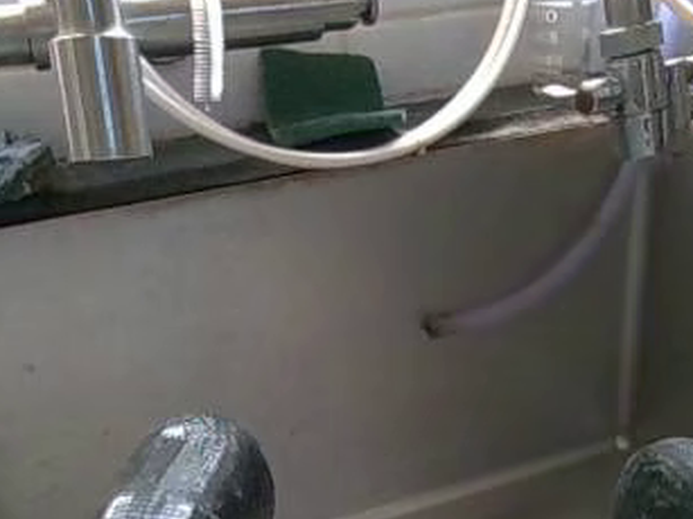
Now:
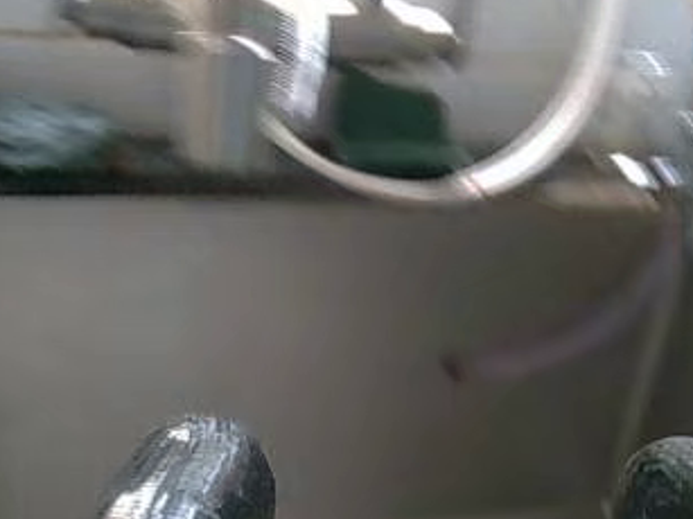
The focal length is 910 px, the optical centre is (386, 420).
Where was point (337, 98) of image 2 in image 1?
[263, 79]
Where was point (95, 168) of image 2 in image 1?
[30, 193]
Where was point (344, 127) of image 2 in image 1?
[273, 107]
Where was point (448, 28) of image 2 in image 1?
out of view
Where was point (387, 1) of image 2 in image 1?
out of view
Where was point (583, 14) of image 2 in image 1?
out of view
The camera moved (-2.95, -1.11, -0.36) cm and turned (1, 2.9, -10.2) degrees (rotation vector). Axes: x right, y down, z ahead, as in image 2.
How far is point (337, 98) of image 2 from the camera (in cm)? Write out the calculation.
Same point in image 1: (263, 79)
Lens distortion: small
Without the rotation = (263, 79) rotated by (-1, -2.9, 10.2) degrees = (278, 74)
Shift in x = 278 - 337 = -59 px
Pixels from centre = 278 - 386 = -108 px
Depth = (focal length × move right - pixels from centre × move ahead) / shift = (910 × (-2.95) - (-108) × (-0.36)) / (-59) = (-2684.5 - 38.88) / (-59) = -2723.38 / (-59) = 46.2 cm
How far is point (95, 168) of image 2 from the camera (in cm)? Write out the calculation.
Same point in image 1: (30, 193)
Lens distortion: small
Without the rotation = (30, 193) rotated by (-1, -2.9, 10.2) degrees = (23, 141)
Shift in x = 23 - 95 = -72 px
Pixels from centre = 23 - 386 = -363 px
Depth = (focal length × move right - pixels from centre × move ahead) / shift = (910 × (-2.95) - (-363) × (-0.36)) / (-72) = (-2684.5 - 130.68) / (-72) = -2815.18 / (-72) = 39.1 cm
